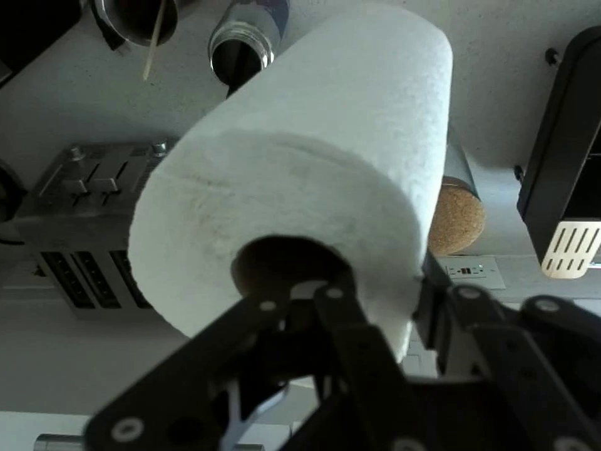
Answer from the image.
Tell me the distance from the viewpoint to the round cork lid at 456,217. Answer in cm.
57.0 cm.
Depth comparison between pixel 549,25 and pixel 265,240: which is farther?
Pixel 549,25.
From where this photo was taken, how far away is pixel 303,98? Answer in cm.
14.8 cm.
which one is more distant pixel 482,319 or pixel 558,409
Pixel 482,319.
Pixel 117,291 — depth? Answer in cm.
74.1 cm.
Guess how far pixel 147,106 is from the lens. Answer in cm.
73.4 cm.
